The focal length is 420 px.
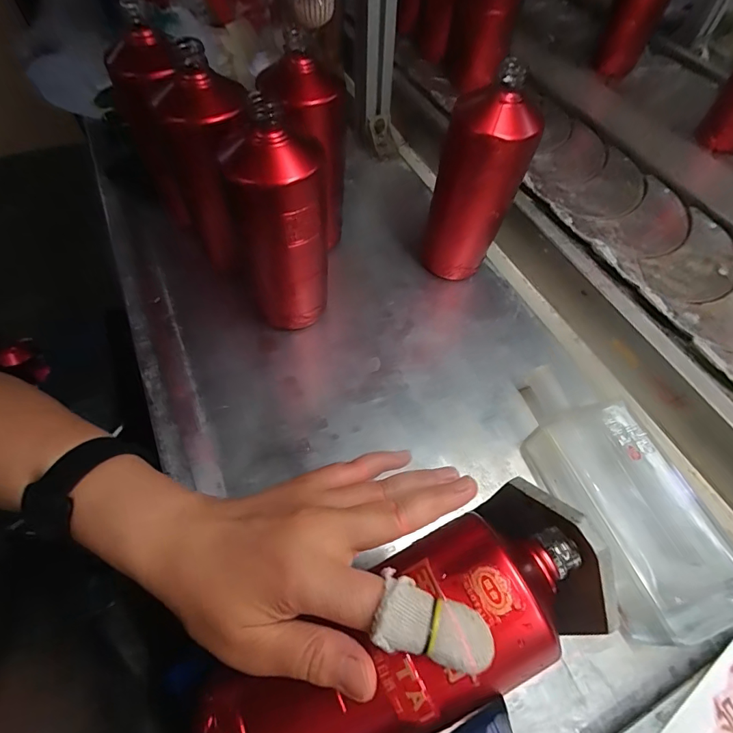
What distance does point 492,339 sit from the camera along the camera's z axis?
473 mm

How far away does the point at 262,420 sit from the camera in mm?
396

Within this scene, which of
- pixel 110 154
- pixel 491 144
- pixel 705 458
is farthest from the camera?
pixel 110 154

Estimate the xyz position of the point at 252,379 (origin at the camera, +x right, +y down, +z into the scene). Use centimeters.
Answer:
(-11.5, 1.3, 42.1)

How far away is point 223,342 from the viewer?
1.472ft

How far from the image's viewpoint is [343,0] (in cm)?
55.7

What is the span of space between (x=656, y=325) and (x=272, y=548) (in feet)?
1.47

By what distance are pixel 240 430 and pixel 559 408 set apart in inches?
11.81

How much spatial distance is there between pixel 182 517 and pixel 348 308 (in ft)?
0.97

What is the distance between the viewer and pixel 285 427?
0.39 metres

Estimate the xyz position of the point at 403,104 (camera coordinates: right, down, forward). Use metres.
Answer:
(0.066, -0.462, 0.736)

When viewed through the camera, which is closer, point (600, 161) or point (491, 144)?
point (491, 144)

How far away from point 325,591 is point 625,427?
298 millimetres

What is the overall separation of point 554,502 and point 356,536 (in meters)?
0.13

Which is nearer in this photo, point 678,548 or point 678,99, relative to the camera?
point 678,548

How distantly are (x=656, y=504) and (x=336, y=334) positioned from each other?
325 mm

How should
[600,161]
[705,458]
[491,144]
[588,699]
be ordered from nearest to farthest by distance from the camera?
1. [588,699]
2. [491,144]
3. [705,458]
4. [600,161]

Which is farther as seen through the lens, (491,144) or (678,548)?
(491,144)

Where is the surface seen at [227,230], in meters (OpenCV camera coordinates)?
(-0.175, -0.171, 0.524)

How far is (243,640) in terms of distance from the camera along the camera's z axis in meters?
0.19

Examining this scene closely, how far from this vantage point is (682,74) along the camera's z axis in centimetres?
76.9

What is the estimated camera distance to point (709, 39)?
0.85 meters

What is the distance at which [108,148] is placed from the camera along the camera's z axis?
706 millimetres
